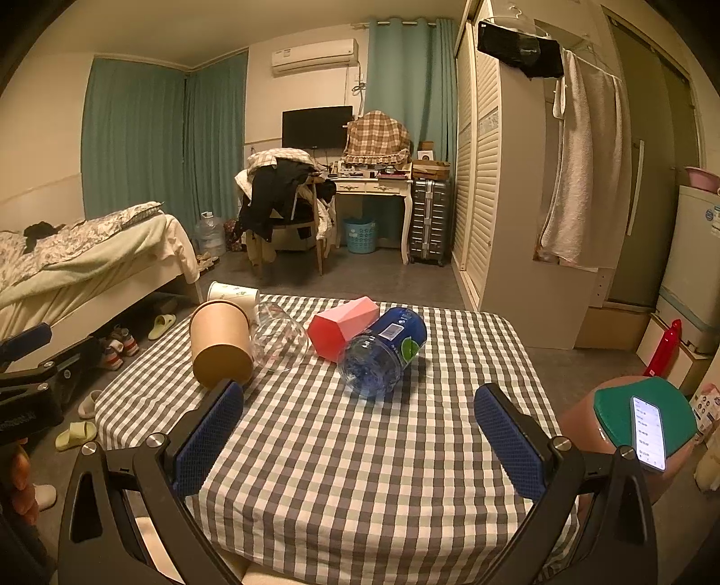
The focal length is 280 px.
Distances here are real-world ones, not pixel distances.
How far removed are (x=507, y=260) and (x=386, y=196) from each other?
5.461 ft

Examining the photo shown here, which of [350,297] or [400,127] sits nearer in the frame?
[350,297]

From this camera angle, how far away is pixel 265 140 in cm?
254.8

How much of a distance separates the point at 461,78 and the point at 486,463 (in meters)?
2.646

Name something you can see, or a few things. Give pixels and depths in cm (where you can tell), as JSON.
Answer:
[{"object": "clear plastic cup", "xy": [280, 335]}, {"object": "white printed paper cup", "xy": [233, 294]}, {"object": "brown paper cup", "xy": [221, 345], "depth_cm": 26.9}, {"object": "red faceted cup", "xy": [344, 326], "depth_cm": 34.0}]

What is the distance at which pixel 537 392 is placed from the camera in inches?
11.19

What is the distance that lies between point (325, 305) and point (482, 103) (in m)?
1.682

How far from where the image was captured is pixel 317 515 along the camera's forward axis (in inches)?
6.75

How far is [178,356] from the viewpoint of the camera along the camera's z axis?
35.1 centimetres

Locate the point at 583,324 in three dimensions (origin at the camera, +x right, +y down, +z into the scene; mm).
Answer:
(1183, 118, 1110)

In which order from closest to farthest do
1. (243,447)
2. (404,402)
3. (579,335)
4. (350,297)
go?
(243,447) → (404,402) → (579,335) → (350,297)

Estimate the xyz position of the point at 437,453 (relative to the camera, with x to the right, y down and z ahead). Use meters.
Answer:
(0.073, 0.142, 0.226)

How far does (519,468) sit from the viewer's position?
65 mm

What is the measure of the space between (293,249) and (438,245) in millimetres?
1294

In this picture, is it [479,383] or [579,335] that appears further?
[579,335]

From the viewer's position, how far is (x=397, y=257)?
2487mm

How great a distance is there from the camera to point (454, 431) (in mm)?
247

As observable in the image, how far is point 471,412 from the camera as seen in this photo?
0.888 ft
